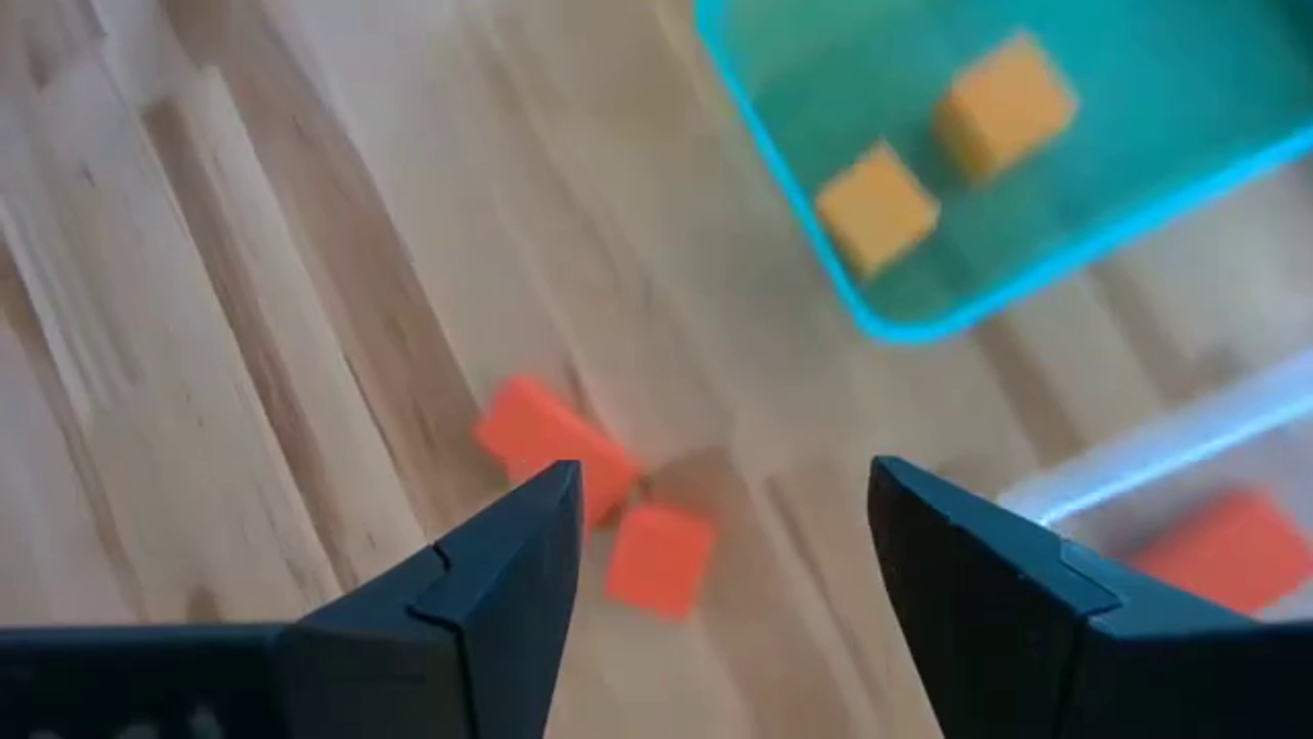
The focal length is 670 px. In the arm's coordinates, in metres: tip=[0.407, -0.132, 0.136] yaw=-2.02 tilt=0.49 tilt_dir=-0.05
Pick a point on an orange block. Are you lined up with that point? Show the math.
Orange block: pixel (530, 430)
Spot straight below the gripper: (772, 454)
Gap right in the image ≈ -0.088 m
Gap up in the image ≈ 0.008 m
Image right, in the arm's axes = (cos(yaw), sin(yaw)) = (cos(-2.02), sin(-2.02)) = (-0.434, -0.901)
Image up, in the arm's axes = (-sin(yaw), cos(yaw)) = (0.901, -0.434)
Move = gap right × image right + gap up × image up = -0.088 × (-0.434, -0.901) + 0.008 × (0.901, -0.434) = (0.045, 0.076) m
New position = tip + move = (0.407, -0.132) + (0.045, 0.076) = (0.452, -0.056) m
Length of the move = √(0.045² + 0.076²) = 0.088 m
Lined up (within 0.02 m)? 0.088 ≥ 0.02, so no
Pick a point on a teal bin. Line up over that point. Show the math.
Teal bin: pixel (1186, 70)
Spot straight below the gripper: (772, 454)
Gap right in the image ≈ 0.144 m
Gap up in the image ≈ 0.134 m
Image right, in the arm's axes = (cos(yaw), sin(yaw)) = (cos(-2.02), sin(-2.02)) = (-0.434, -0.901)
Image up, in the arm's axes = (-sin(yaw), cos(yaw)) = (0.901, -0.434)
Move = gap right × image right + gap up × image up = 0.144 × (-0.434, -0.901) + 0.134 × (0.901, -0.434) = (0.058, -0.188) m
New position = tip + move = (0.407, -0.132) + (0.058, -0.188) = (0.465, -0.320) m
Length of the move = √(0.058² + (-0.188)²) = 0.197 m
Lined up before moving (within 0.02 m)? 0.197 ≥ 0.02, so no
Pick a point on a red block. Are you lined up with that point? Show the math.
Red block: pixel (1234, 555)
Spot straight below the gripper: (772, 454)
Gap right in the image ≈ 0.143 m
Gap up in the image ≈ -0.030 m
Image right, in the arm's axes = (cos(yaw), sin(yaw)) = (cos(-2.02), sin(-2.02)) = (-0.434, -0.901)
Image up, in the arm's axes = (-sin(yaw), cos(yaw)) = (0.901, -0.434)
Move = gap right × image right + gap up × image up = 0.143 × (-0.434, -0.901) + (-0.030) × (0.901, -0.434) = (-0.089, -0.116) m
New position = tip + move = (0.407, -0.132) + (-0.089, -0.116) = (0.318, -0.248) m
Length of the move = √((-0.089)² + (-0.116)²) = 0.146 m
Lined up (within 0.02 m)? 0.146 ≥ 0.02, so no
